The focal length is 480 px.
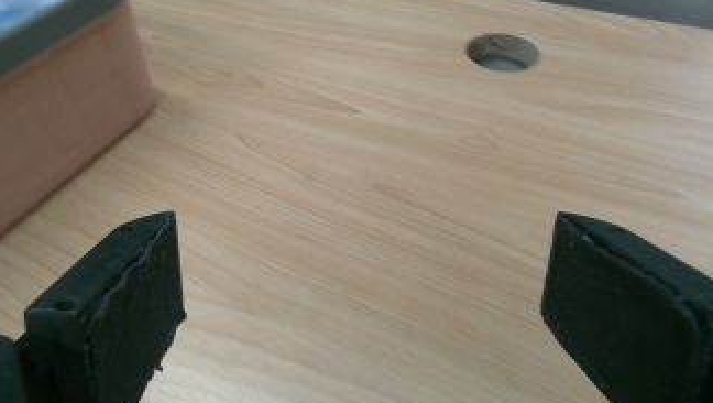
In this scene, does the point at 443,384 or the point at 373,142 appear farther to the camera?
the point at 373,142

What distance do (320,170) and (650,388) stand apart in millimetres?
205

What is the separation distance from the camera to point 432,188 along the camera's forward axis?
0.253m

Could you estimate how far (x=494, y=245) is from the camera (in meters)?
0.229

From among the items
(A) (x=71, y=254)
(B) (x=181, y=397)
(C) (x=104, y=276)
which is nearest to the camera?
(C) (x=104, y=276)

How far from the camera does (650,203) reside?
246 mm

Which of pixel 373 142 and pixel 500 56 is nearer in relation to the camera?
pixel 373 142

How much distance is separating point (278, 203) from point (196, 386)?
0.322 ft

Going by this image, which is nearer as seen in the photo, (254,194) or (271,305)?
(271,305)

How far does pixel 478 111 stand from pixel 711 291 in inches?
9.38

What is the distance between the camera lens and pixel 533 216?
240 mm

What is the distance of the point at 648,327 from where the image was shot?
73mm

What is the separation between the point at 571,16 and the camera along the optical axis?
0.373m

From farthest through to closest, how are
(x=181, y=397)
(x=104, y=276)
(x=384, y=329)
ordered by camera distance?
1. (x=384, y=329)
2. (x=181, y=397)
3. (x=104, y=276)

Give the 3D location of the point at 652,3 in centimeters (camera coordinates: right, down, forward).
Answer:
(92.1, -61.9, 156.7)

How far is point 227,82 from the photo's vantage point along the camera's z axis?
0.319m

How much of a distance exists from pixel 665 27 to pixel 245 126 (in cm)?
30.7

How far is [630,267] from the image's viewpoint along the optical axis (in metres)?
0.077

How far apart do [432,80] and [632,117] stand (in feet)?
0.390

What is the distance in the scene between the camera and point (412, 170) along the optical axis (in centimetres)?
26.2

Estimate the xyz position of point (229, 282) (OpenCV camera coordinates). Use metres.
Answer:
(-0.058, 0.037, 0.214)

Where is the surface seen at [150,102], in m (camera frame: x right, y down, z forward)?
(-0.130, -0.063, 0.293)
